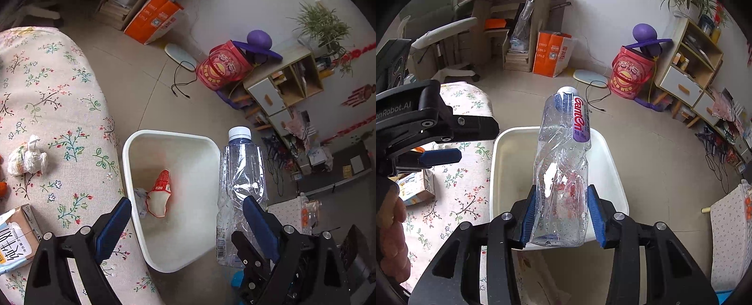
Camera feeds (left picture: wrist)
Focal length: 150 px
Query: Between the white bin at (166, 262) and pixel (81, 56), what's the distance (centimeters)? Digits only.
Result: 39.7
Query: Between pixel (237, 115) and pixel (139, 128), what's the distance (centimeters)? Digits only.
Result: 91.9
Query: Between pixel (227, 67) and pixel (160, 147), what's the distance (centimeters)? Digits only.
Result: 85.2
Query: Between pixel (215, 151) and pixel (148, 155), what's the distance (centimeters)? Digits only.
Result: 15.0
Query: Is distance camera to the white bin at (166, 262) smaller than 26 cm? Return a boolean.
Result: true
